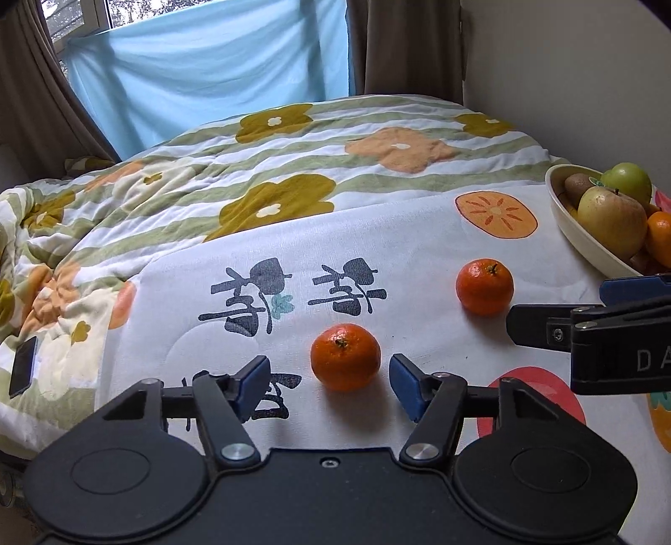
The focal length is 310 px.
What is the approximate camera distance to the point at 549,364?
16.1 cm

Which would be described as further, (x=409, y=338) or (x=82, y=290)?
(x=82, y=290)

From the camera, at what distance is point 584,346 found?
75 millimetres

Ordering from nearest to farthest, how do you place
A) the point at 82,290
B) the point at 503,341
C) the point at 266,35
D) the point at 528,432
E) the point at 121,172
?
1. the point at 528,432
2. the point at 503,341
3. the point at 82,290
4. the point at 121,172
5. the point at 266,35

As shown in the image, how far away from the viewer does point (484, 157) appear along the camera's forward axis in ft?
2.337

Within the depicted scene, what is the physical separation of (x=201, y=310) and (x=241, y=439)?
0.549ft

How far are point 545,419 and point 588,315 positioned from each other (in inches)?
1.54

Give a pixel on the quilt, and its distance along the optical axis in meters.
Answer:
(273,167), 0.732 meters

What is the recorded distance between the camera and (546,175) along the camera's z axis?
0.809 ft

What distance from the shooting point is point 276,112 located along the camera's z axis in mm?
985

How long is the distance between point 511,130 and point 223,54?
1.205 m

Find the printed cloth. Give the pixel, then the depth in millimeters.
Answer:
(420, 234), 250 millimeters

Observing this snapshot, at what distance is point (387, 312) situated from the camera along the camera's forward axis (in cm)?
20.2

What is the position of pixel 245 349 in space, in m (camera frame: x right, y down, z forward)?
(-0.053, 0.037, 0.192)

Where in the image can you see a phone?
[23, 367]

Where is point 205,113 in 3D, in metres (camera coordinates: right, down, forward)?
(-0.576, -0.823, 1.194)

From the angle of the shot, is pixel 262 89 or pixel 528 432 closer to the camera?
pixel 528 432

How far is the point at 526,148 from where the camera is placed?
0.693 meters

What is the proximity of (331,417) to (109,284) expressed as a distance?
0.607 metres

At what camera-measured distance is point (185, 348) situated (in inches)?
7.67
